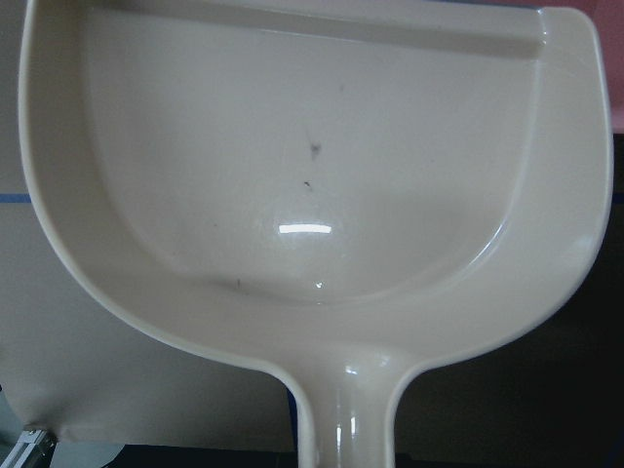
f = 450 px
Operator: Which of these is closer to the viewer: the point at (448, 184) or the point at (103, 283)?
Robot: The point at (103, 283)
Operator: What distance is the point at (424, 100) from the camera at?
Robot: 0.220 metres
Operator: Tell me how far into the scene the point at (343, 353) sits, measured from the camera.
Robot: 0.166 metres
Operator: Find the real distance, not the image one, between the point at (424, 100) and the point at (343, 353).
Robot: 0.129 metres
